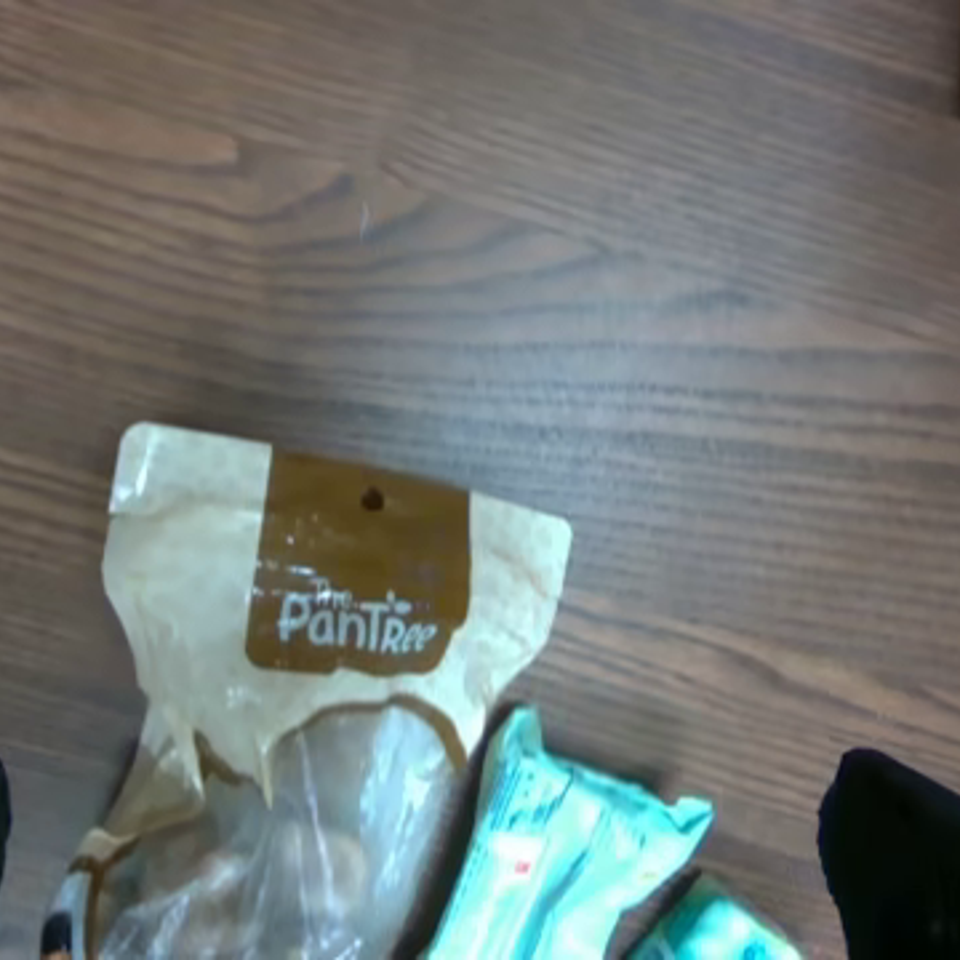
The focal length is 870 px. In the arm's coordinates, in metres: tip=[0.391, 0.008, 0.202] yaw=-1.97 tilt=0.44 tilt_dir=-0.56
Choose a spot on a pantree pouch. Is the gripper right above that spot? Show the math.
Pantree pouch: pixel (334, 590)
Where the gripper would land: (361, 587)
Offset right in the picture ≈ -0.008 m
Offset up in the picture ≈ -0.001 m
Picture right, in the arm's axes = (cos(yaw), sin(yaw)) = (cos(-1.97), sin(-1.97)) = (-0.389, -0.921)
Picture up, in the arm's axes = (-sin(yaw), cos(yaw)) = (0.921, -0.389)
Move = offset right * picture right + offset up * picture up = -0.008 * (-0.389, -0.921) + (-0.001) * (0.921, -0.389) = (0.002, 0.008) m
New position = tip + move = (0.391, 0.008) + (0.002, 0.008) = (0.393, 0.016) m
Length of the move = sqrt(0.002^2 + 0.008^2) = 0.008 m
Lined up (within 0.02 m)? 0.008 < 0.02, so yes
